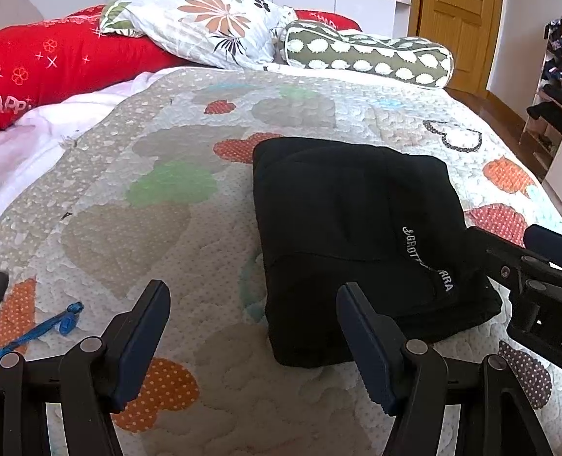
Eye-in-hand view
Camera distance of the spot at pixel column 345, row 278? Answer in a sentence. In this image, the depth of the spot at pixel column 345, row 278 is roughly 170 mm.
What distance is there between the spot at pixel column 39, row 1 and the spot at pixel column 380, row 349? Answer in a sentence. The spot at pixel column 39, row 1 and the spot at pixel column 380, row 349 sit about 2093 mm from each other.
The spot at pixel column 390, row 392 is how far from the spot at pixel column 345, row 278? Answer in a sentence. The vector from the spot at pixel column 345, row 278 to the spot at pixel column 390, row 392 has a length of 105 mm.
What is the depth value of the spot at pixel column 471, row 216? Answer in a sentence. The z-distance from the camera to the spot at pixel column 471, row 216 is 273 mm.
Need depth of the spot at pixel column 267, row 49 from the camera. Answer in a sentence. The spot at pixel column 267, row 49 lies at roughly 638 mm from the camera.
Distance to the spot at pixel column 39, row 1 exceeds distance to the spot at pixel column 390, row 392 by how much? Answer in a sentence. The distance from the camera to the spot at pixel column 39, row 1 exceeds that to the spot at pixel column 390, row 392 by 839 mm.
